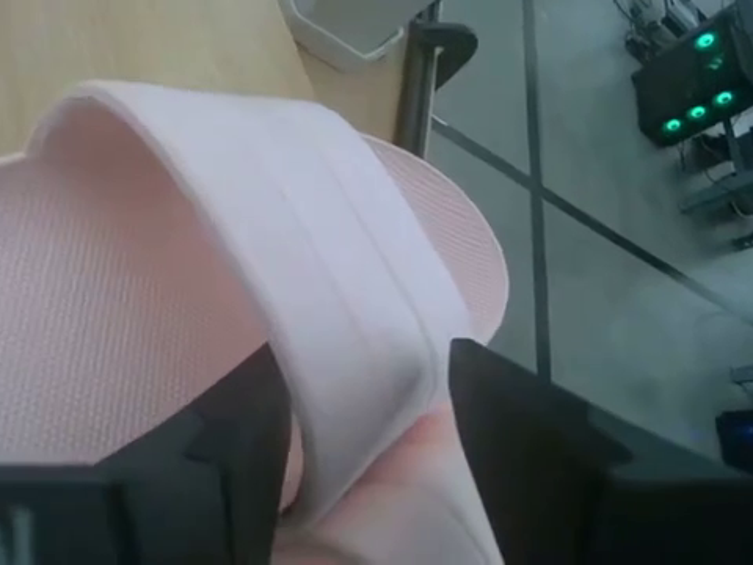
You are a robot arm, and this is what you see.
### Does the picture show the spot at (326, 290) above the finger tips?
yes

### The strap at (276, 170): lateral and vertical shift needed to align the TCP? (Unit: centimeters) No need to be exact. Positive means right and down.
[-2, -4]

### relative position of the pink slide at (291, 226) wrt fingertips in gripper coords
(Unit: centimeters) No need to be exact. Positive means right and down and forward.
[-1, -3, +0]

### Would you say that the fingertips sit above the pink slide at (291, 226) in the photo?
no

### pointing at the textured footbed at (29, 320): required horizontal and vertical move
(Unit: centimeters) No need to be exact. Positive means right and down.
[-7, -1]

